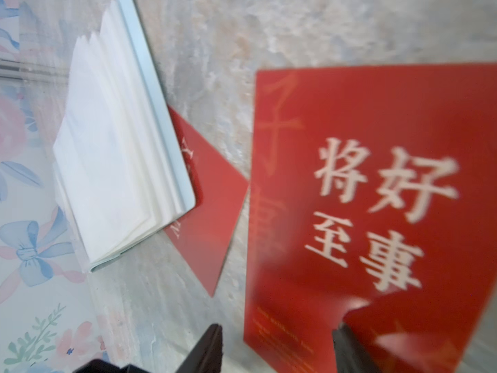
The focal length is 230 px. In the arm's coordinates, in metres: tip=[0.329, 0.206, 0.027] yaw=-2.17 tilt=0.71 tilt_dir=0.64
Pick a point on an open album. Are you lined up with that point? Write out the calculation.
Open album: at (118, 143)
Going straight down, the gripper lands at: (308, 312)
Offset right in the image ≈ -0.183 m
Offset up in the image ≈ 0.073 m
Image right, in the arm's axes = (cos(yaw), sin(yaw)) = (cos(-2.17), sin(-2.17)) = (-0.564, -0.826)
Image up, in the arm's axes = (-sin(yaw), cos(yaw)) = (0.826, -0.564)
Move = offset right · image right + offset up · image up = -0.183 · (-0.564, -0.826) + 0.073 · (0.826, -0.564) = (0.164, 0.110) m
Goal = tip + move = (0.329, 0.206) + (0.164, 0.110) = (0.493, 0.316) m
Length of the move = √(0.164² + 0.110²) = 0.197 m
Lined up (within 0.02 m)? 0.197 ≥ 0.02, so no
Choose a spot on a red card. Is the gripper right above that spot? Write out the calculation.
Red card: at (395, 170)
Going straight down, the gripper lands at: (308, 312)
Offset right in the image ≈ 0.031 m
Offset up in the image ≈ 0.065 m
Image right, in the arm's axes = (cos(yaw), sin(yaw)) = (cos(-2.17), sin(-2.17)) = (-0.564, -0.826)
Image up, in the arm's axes = (-sin(yaw), cos(yaw)) = (0.826, -0.564)
Move = offset right · image right + offset up · image up = 0.031 · (-0.564, -0.826) + 0.065 · (0.826, -0.564) = (0.036, -0.062) m
Goal = tip + move = (0.329, 0.206) + (0.036, -0.062) = (0.365, 0.144) m
Length of the move = √(0.036² + (-0.062)²) = 0.072 m
Lined up (within 0.02 m)? 0.072 ≥ 0.02, so no
